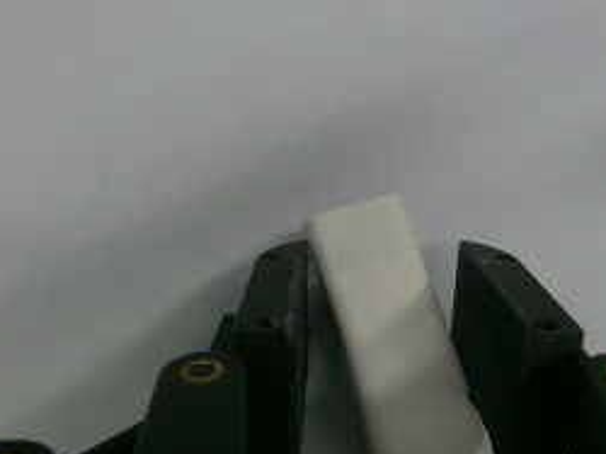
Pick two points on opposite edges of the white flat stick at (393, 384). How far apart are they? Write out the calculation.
True size ≈ 1.7 cm
Endpoints: (356, 397), (458, 364)
Size in pixels = √((458 − 356)² + (397 − 364)²) = 107 px
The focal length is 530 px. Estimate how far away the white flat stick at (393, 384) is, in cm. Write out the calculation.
Depth = focal length × true size / size in pixels = 530 × 1.7 / 107 = 8.4 cm
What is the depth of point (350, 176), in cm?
12.5
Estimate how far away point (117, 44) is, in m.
0.129
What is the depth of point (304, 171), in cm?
12.4
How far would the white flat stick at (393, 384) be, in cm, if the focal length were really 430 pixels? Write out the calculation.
Depth = focal length × true size / size in pixels = 430 × 1.7 / 107 = 6.8 cm
